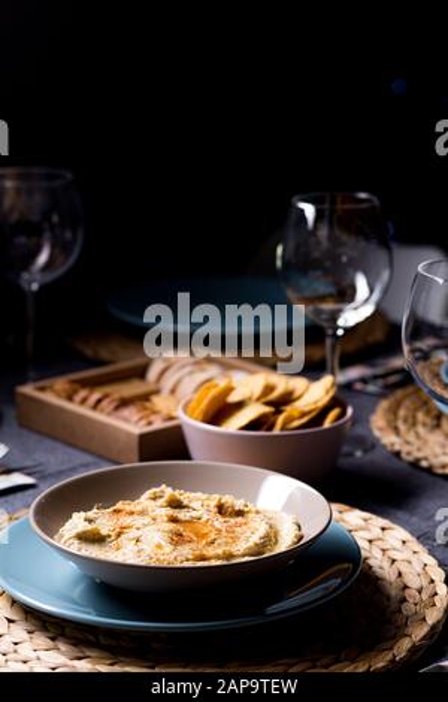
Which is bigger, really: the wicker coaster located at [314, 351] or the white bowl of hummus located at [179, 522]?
the wicker coaster
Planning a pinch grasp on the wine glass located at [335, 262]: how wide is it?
0.11 meters
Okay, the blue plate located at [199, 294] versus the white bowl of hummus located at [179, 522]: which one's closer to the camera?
the white bowl of hummus
